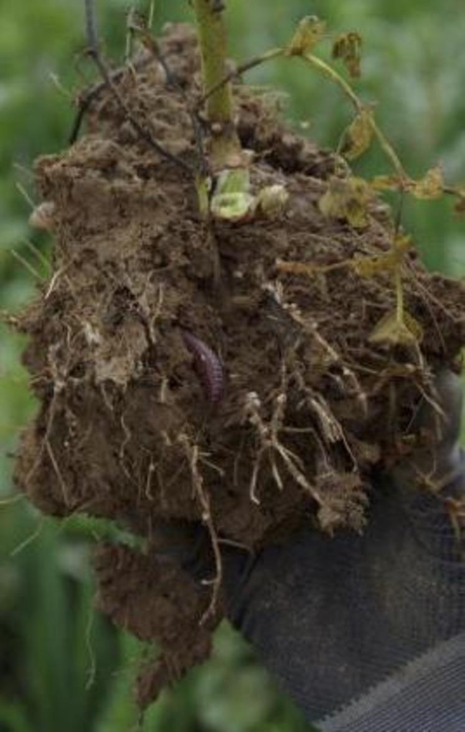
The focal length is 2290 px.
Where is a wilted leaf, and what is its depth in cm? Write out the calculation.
Location: (397, 330)
Edges: (373, 331), (422, 329)
Size in the image = √((422 − 373)² + (331 − 329)²) = 49 px
Real size ≈ 2.0 cm
Distance from the camera = focal length × real size / size in the image = 2290 × 2.0 / 49 = 93.5 cm
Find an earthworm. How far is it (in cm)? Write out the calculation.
Location: (206, 366)
Edges: (188, 330), (220, 399)
Size in the image = √((220 − 188)² + (399 − 330)²) = 76 px
Real size ≈ 3.2 cm
Distance from the camera = focal length × real size / size in the image = 2290 × 3.2 / 76 = 96.4 cm
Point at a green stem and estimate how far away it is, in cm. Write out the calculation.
Location: (360, 111)
Edges: (311, 53), (409, 179)
Size in the image = √((409 − 311)² + (179 − 53)²) = 160 px
Real size ≈ 6.6 cm
Distance from the camera = focal length × real size / size in the image = 2290 × 6.6 / 160 = 94.5 cm
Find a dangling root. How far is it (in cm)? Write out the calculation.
Location: (207, 520)
Edges: (183, 432), (215, 612)
Size in the image = √((215 − 183)² + (612 − 432)²) = 183 px
Real size ≈ 7.6 cm
Distance from the camera = focal length × real size / size in the image = 2290 × 7.6 / 183 = 95.1 cm
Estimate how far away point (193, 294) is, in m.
0.980
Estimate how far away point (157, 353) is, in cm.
96.5
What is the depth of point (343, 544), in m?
1.039
